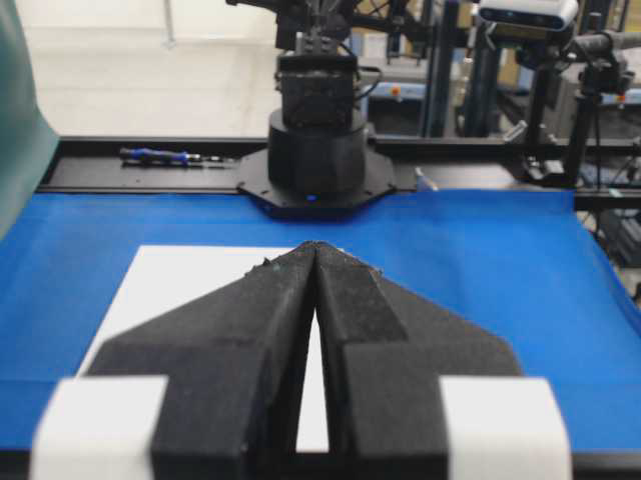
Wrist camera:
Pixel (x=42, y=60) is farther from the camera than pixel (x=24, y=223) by 3.30m.
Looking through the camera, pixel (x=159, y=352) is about 0.06m away.
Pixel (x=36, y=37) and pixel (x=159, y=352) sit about 4.82m from each other.
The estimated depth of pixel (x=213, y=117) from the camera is 3.18m.
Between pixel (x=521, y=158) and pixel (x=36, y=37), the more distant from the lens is pixel (x=36, y=37).
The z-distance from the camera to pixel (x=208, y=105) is 3.32m.
